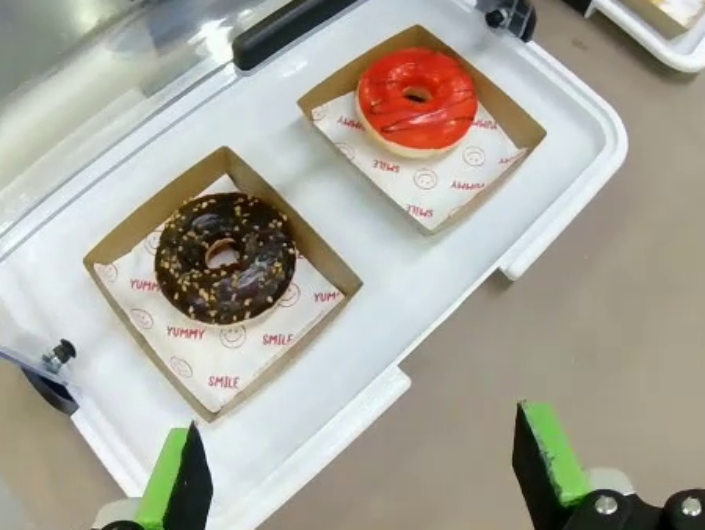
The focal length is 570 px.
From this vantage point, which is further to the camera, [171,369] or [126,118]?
[171,369]

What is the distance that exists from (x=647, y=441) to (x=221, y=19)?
1.278 feet

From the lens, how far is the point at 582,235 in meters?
0.42

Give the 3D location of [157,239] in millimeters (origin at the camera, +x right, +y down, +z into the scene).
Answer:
(-139, -18, 389)

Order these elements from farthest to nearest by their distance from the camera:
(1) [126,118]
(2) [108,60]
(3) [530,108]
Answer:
(3) [530,108] → (2) [108,60] → (1) [126,118]

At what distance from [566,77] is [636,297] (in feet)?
0.62

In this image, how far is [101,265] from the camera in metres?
0.37

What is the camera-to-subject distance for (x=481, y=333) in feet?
1.27

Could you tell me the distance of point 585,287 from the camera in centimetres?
40.3

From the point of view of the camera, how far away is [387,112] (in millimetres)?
396

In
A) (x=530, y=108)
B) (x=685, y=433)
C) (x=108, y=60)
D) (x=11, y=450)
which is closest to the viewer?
(x=108, y=60)

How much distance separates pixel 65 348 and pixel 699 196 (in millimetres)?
512

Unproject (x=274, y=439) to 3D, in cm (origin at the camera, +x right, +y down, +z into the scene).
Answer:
(-4.9, 11.1, 34.8)

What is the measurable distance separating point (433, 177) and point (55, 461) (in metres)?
0.34

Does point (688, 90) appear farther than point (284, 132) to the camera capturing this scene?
Yes

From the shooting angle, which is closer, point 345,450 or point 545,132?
point 345,450

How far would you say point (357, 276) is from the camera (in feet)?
1.18

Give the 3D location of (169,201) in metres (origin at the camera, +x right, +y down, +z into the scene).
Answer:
(-0.129, -0.044, 0.385)

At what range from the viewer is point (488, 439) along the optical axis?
1.188 ft

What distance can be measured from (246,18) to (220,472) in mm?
267

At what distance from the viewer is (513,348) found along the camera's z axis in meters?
0.38

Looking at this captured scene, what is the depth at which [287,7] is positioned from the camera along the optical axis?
223 millimetres

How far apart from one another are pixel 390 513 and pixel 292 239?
191 millimetres
